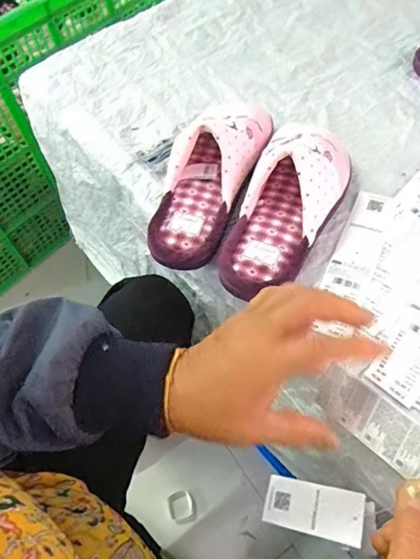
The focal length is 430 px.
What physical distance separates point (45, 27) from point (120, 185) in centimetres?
48.4

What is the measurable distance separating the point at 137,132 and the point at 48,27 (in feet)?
1.391

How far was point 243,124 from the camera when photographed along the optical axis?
1.541 ft

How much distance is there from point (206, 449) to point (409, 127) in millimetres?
657

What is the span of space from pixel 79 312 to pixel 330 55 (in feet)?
1.813

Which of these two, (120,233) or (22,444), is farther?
(120,233)

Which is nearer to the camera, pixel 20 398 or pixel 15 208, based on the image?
pixel 20 398

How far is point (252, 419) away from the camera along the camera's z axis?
0.944ft

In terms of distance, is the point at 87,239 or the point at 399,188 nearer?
the point at 399,188

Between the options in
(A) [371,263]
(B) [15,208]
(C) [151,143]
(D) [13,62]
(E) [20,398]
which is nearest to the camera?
(E) [20,398]

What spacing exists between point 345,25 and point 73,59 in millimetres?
424

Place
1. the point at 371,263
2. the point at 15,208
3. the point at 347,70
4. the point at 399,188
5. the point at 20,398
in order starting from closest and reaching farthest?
1. the point at 20,398
2. the point at 371,263
3. the point at 399,188
4. the point at 347,70
5. the point at 15,208

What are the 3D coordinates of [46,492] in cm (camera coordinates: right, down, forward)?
(-12.6, 16.4, 33.2)

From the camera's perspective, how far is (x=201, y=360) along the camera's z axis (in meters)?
0.305

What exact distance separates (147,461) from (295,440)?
62.0 centimetres

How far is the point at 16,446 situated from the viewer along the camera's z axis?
0.293m

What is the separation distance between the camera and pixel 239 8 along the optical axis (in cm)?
70.8

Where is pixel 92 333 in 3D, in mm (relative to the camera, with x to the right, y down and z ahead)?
(-86, 40, 317)

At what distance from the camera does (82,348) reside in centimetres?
30.8

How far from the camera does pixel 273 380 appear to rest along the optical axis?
0.276 meters

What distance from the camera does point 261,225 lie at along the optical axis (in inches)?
17.48

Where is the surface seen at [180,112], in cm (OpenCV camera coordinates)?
(-4.1, -22.8, 59.0)

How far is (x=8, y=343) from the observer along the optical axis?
11.68 inches
